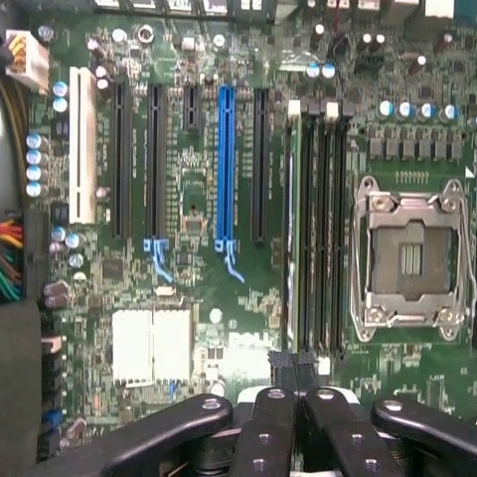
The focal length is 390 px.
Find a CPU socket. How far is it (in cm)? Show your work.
Position in the image: (412, 278)
Edges: (412, 326), (416, 193)
Size in pixels = sqrt((416 - 412)**2 + (326 - 193)**2) = 133 px
Actual size ~ 8.4 cm
Distance = focal length * actual size / size in pixels = 390 * 8.4 / 133 = 24.6 cm
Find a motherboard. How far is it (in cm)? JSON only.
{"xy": [315, 183], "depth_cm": 24.1}
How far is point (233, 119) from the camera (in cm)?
22.9
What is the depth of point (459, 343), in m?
0.254
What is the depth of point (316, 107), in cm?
22.3
